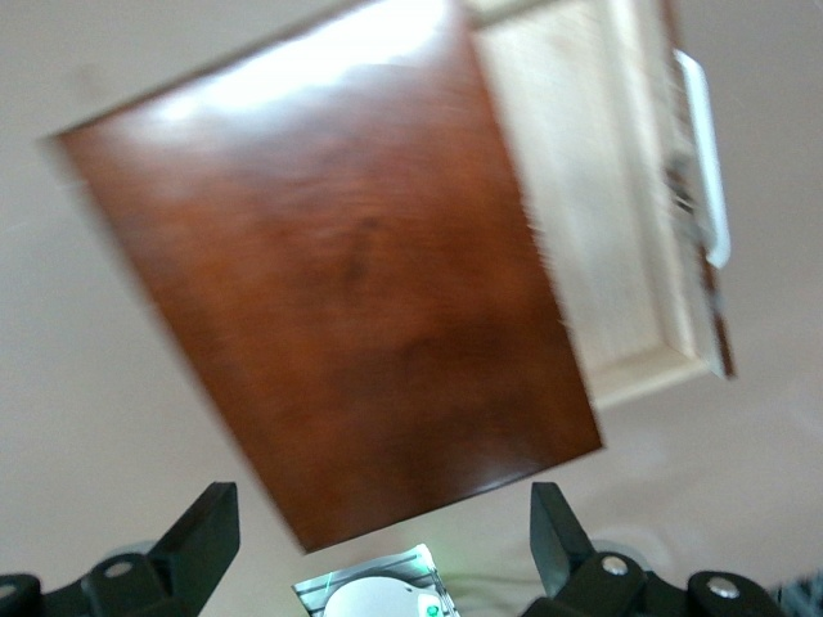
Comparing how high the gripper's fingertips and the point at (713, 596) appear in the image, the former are higher.
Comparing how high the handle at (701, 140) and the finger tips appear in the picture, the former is higher.
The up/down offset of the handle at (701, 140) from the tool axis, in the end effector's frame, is 16.3 cm up.
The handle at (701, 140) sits 31.5 cm from the gripper's fingertips.
